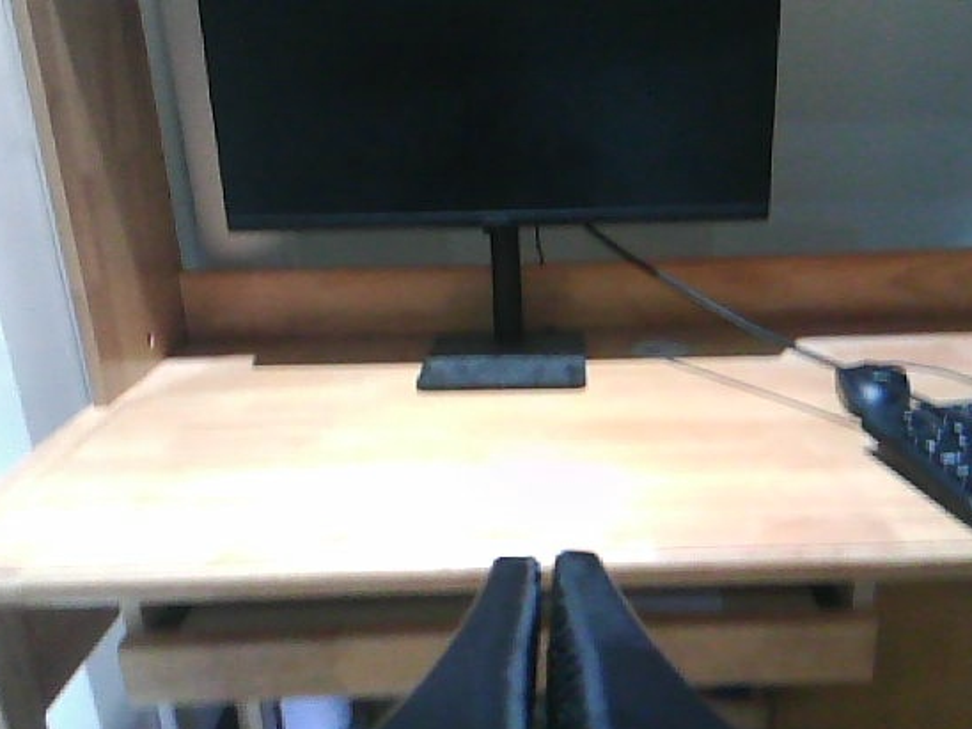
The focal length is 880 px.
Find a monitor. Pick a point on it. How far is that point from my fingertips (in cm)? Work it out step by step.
Where the fingertips would meet: pixel (549, 616), depth ≈ 12.0 cm
Monitor: pixel (483, 105), depth ≈ 82.8 cm
Ahead = object depth − fingertip depth = 82.8 − 12.0 = 70.8 cm
Right of the fingertips ≈ -6.2 cm
Down from the fingertips ≈ -30.4 cm
Distance = √(ahead² + right² + down²) = √(70.8² + (-6.2)² + (-30.4)²) = 77.3 cm
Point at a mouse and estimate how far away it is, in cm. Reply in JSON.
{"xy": [875, 382], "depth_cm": 78.5}
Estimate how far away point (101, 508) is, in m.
0.655
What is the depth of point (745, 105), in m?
0.821
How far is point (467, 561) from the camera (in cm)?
58.1
